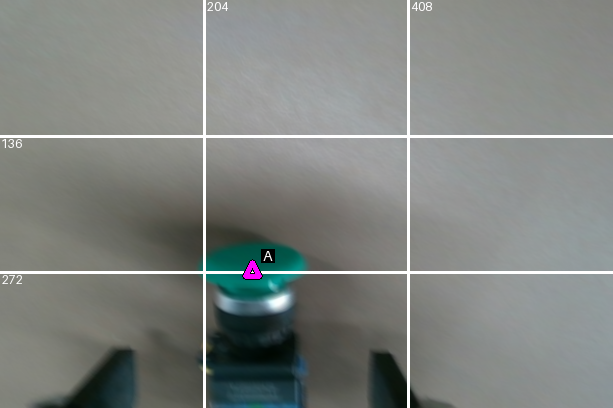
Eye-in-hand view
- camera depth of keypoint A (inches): 5.5
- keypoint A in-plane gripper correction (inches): left 0.0, then up 1.7
